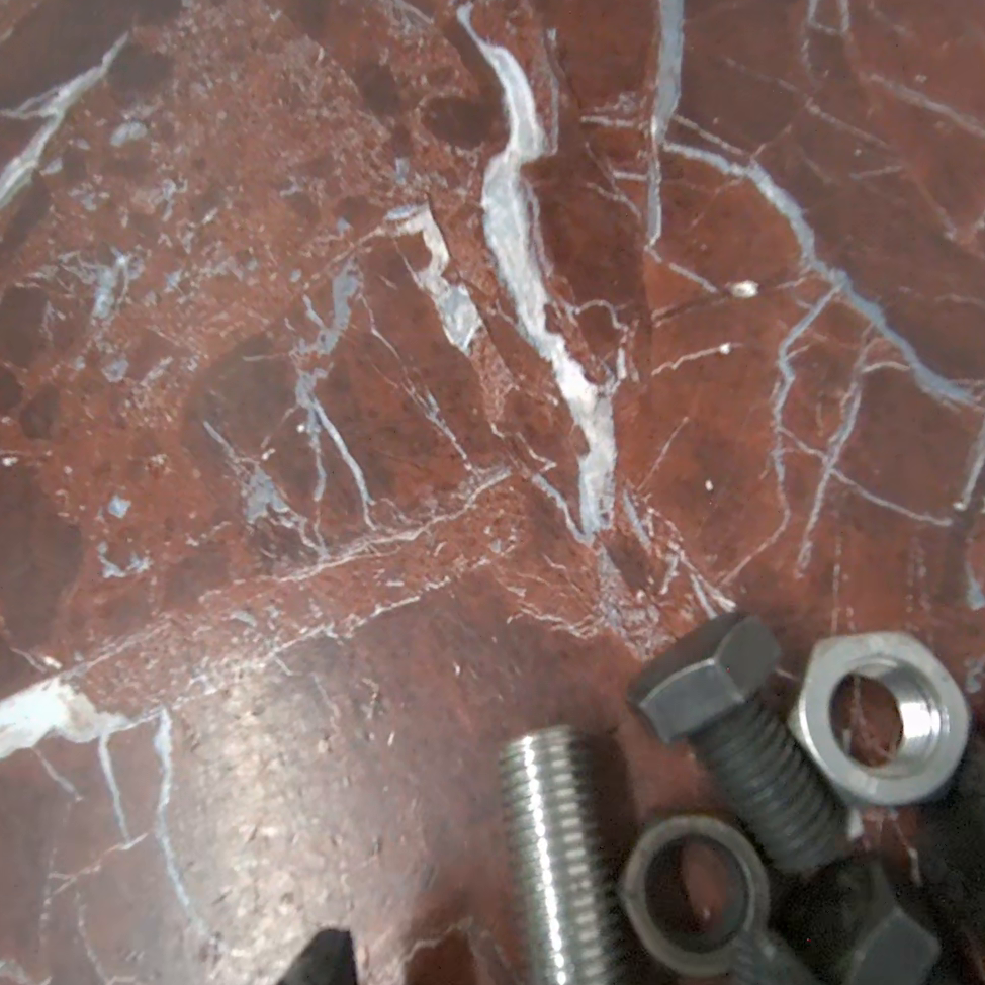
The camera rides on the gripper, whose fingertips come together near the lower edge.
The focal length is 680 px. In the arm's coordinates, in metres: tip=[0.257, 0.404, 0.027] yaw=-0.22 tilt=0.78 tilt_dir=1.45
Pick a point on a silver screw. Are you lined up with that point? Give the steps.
Silver screw: at (567, 906)
Spot straight below the gripper: (528, 961)
Offset right in the picture ≈ 0.006 m
Offset up in the picture ≈ 0.006 m
Picture right, in the arm's axes = (cos(yaw), sin(yaw)) = (cos(-0.22), sin(-0.22)) = (0.976, -0.218)
Picture up, in the arm's axes = (-sin(yaw), cos(yaw)) = (0.218, 0.976)
Move = offset right · picture right + offset up · picture up = 0.006 · (0.976, -0.218) + 0.006 · (0.218, 0.976) = (0.007, 0.005) m
New position = tip + move = (0.257, 0.404) + (0.007, 0.005) = (0.264, 0.409) m
Length of the move = √(0.007² + 0.005²) = 0.009 m
Lined up (within 0.02 m)? 0.009 < 0.02, so yes
